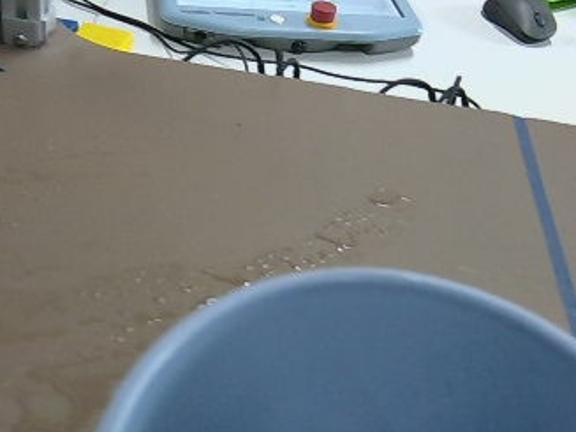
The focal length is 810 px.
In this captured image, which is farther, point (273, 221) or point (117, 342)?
point (273, 221)

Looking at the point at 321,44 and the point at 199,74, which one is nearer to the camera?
the point at 199,74

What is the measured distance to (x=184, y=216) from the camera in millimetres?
485

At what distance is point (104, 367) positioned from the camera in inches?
15.31

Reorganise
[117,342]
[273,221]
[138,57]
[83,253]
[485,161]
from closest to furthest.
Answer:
[117,342] → [83,253] → [273,221] → [485,161] → [138,57]

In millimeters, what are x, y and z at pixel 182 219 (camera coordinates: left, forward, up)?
(63, 482, -2)

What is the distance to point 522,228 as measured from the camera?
1.738 feet

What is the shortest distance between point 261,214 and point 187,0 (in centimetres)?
45.1

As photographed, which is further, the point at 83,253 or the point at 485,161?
the point at 485,161

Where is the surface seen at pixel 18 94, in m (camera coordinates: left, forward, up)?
(0.186, 0.556, 0.084)

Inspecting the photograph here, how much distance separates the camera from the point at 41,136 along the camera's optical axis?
1.716 ft

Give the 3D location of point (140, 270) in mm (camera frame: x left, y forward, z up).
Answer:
(81, 444, -30)

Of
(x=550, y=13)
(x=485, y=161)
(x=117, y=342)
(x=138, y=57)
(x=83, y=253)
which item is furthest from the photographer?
(x=550, y=13)

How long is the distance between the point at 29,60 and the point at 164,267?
0.768ft

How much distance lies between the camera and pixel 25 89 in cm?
56.3

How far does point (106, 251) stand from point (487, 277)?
0.222 metres

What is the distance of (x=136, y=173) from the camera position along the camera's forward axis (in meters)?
0.510

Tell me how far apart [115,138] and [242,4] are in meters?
0.403

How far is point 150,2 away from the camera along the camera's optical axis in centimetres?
92.0

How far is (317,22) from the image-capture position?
871mm

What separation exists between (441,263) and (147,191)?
183 millimetres

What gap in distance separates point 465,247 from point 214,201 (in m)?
0.158

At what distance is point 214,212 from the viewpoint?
493 mm
